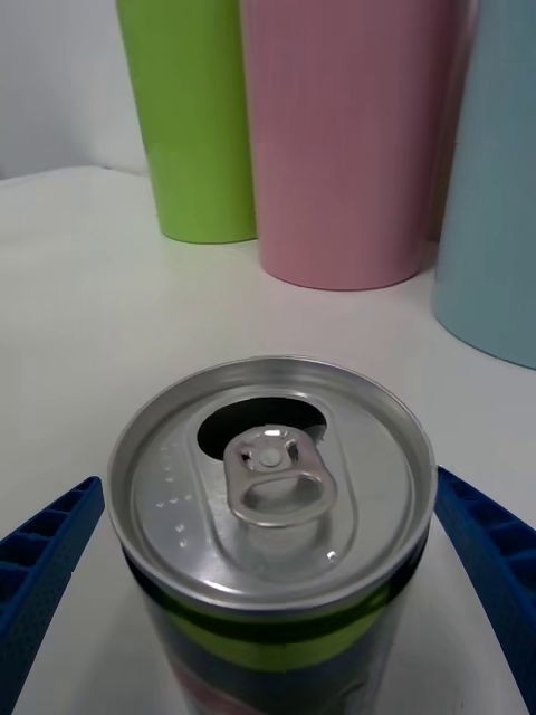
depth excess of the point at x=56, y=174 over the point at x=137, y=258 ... 0.38 metres.
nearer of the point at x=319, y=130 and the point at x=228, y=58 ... The point at x=319, y=130.
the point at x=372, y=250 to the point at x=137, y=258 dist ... 0.23 metres.
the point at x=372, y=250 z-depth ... 0.33 metres.
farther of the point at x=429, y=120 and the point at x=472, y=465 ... The point at x=429, y=120.
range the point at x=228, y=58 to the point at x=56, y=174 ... 0.59 metres.
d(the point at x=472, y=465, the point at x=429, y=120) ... 0.23 metres.
